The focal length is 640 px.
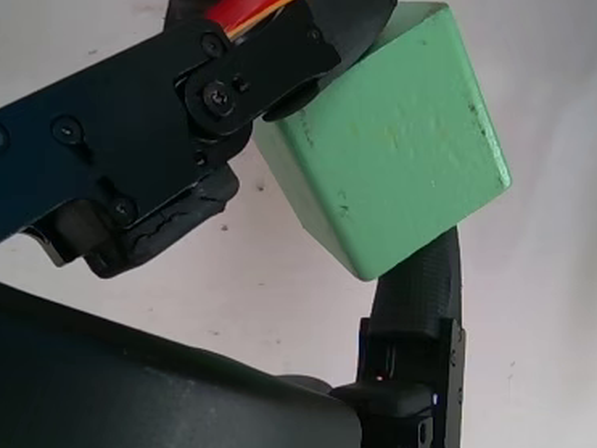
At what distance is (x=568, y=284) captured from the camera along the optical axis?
39.1 centimetres

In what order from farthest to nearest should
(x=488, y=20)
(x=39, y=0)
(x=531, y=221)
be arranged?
(x=531, y=221) → (x=488, y=20) → (x=39, y=0)

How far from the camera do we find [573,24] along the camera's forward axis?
1.059 ft

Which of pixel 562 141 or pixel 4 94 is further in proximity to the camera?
pixel 562 141

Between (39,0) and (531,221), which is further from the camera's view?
(531,221)

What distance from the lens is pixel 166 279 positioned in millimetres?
295

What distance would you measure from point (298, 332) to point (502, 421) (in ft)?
0.583

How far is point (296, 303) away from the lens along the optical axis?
0.325m

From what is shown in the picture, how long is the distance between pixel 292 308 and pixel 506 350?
15.4 cm

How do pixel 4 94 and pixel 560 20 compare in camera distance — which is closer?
pixel 4 94

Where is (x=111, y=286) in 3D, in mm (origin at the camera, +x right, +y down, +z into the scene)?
(-85, 28, 288)

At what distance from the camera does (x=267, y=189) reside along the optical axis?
0.296m

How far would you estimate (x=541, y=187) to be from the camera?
1.163 ft

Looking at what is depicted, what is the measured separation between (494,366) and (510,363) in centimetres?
1.2

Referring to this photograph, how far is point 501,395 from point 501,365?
25 millimetres

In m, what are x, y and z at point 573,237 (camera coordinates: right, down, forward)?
(0.166, 0.008, 0.377)

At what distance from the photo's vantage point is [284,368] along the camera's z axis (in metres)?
0.338

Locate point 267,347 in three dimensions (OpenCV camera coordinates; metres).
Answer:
(-0.016, 0.065, 0.329)

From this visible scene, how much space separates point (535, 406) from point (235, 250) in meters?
0.252

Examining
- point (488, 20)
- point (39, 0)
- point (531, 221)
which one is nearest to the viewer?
point (39, 0)

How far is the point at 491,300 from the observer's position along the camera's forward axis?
0.373 metres

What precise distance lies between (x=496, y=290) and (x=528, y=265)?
25 millimetres

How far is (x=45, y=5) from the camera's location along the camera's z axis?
0.787 feet
